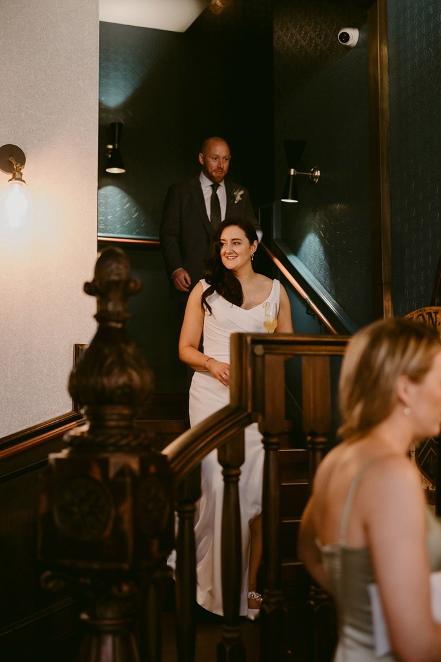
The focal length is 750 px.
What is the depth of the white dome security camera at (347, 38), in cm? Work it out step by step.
Endpoints: (337, 37), (359, 37)
Physical span ≈ 15.4 cm
Span in the image = 359 - 337 = 22 px
Distance from the camera = focal length * physical span / span in the image = 750 * 15.4 / 22 = 525.0 cm
